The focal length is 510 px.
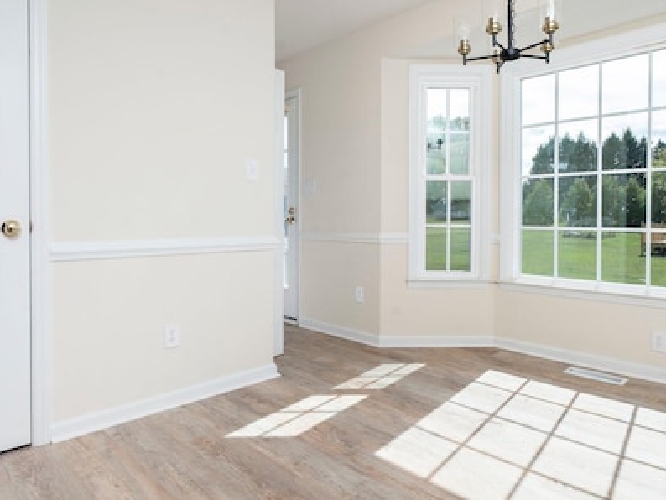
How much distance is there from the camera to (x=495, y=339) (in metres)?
3.99

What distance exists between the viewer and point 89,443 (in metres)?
2.43

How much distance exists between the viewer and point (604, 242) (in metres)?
3.39

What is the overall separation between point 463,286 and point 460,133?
1232 millimetres

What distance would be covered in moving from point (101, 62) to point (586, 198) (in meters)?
3.13

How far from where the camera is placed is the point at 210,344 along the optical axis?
3.03 metres

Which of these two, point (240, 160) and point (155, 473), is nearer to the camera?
point (155, 473)

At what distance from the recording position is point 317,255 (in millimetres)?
4674

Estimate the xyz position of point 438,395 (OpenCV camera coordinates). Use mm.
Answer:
(624, 840, 2961)

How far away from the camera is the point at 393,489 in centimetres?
198

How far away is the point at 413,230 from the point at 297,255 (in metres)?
1.30

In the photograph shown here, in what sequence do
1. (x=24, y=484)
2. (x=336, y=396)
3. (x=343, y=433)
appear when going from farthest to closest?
1. (x=336, y=396)
2. (x=343, y=433)
3. (x=24, y=484)

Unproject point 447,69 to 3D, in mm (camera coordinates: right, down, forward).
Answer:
(923, -1450, 3947)

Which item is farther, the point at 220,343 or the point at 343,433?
the point at 220,343

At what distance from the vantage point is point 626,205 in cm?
327

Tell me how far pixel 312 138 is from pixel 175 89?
6.50ft

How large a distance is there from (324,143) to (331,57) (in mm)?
753

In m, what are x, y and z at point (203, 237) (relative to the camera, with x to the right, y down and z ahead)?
(-0.73, -0.08, 2.97)

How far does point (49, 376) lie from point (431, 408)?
1883 millimetres

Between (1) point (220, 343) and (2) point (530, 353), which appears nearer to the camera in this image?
(1) point (220, 343)

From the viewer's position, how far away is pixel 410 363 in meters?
3.62

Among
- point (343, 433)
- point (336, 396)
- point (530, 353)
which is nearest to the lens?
point (343, 433)

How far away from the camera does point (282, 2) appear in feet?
11.8
